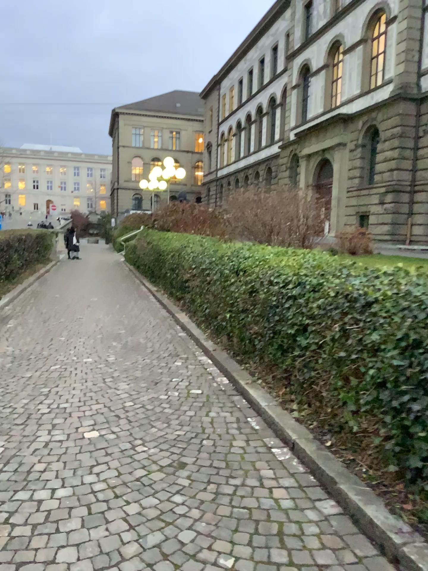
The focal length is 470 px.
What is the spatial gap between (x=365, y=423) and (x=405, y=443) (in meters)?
0.34

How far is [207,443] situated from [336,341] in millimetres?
1174

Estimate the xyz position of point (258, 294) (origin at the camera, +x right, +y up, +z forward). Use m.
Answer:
(0.47, -0.16, 4.86)

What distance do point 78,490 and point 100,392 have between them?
164cm

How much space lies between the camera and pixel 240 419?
372 centimetres

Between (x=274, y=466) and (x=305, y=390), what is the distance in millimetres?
908

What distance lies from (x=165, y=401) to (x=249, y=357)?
1174mm

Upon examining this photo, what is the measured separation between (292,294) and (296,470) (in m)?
1.74

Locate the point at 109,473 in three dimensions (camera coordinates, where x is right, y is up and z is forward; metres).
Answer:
(-0.63, -1.17, 2.86)

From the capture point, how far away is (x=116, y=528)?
2.34m

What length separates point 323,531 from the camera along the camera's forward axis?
2354 mm

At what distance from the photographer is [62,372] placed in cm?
484

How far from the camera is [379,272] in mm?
3789

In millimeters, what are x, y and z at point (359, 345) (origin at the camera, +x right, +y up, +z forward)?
(977, -445, 3160)

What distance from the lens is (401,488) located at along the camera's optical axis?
254 centimetres

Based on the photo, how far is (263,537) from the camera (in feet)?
7.54

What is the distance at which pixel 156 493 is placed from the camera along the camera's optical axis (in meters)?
2.65

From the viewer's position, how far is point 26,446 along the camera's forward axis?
323 centimetres
